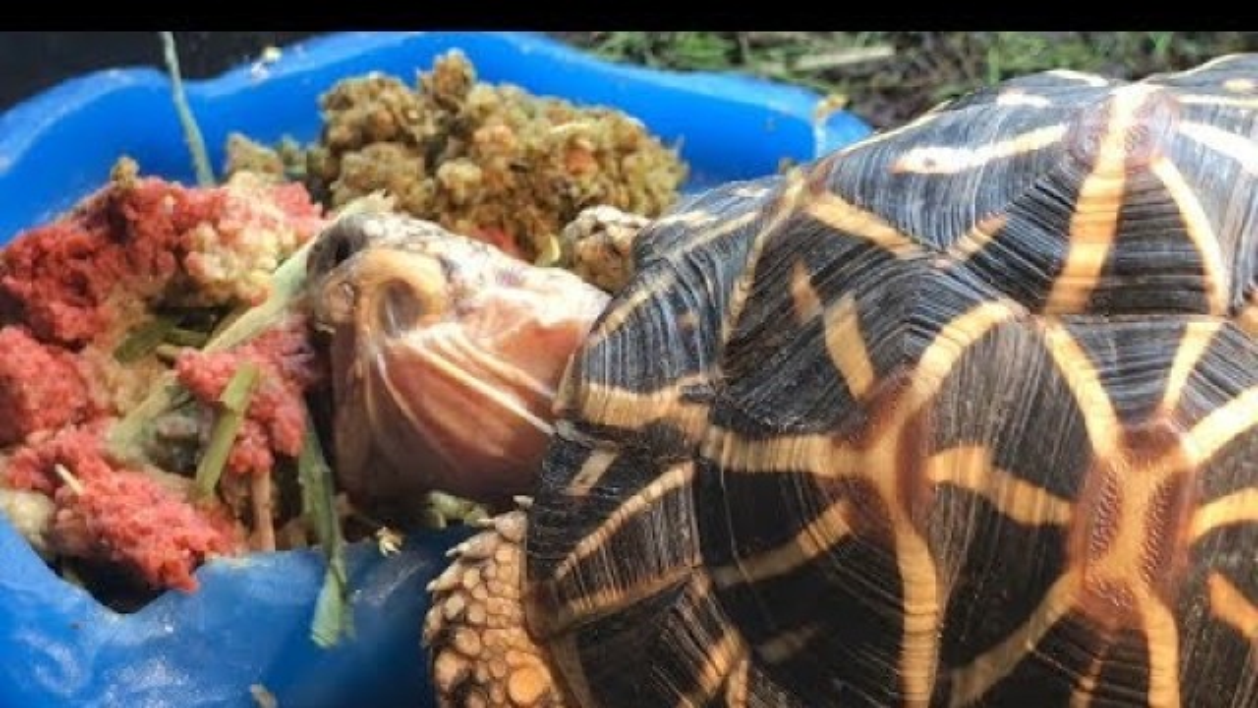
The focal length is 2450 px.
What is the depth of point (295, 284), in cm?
28.6
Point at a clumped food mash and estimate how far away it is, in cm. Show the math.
Location: (478, 154)
Opposite edges: (238, 138), (683, 177)
Span in the image = sqrt((683 - 238)^2 + (177 - 138)^2) = 447 px
Actual span: about 5.6 cm
Distance = focal length * actual span / span in the image = 2450 * 5.6 / 447 = 30.7 cm
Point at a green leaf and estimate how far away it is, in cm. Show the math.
Location: (329, 541)
Opposite edges: (307, 413), (337, 642)
Span in the image = sqrt((337 - 307)^2 + (642 - 413)^2) = 231 px
Actual span: about 2.6 cm
Distance = focal length * actual span / span in the image = 2450 * 2.6 / 231 = 27.6 cm
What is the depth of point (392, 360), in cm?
26.3
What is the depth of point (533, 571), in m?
0.245
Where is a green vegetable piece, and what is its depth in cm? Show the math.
Location: (227, 427)
Opposite edges: (199, 496), (250, 362)
Span in the image = sqrt((250 - 199)^2 + (496 - 362)^2) = 143 px
Actual span: about 1.6 cm
Distance = focal length * actual span / span in the image = 2450 * 1.6 / 143 = 27.4 cm
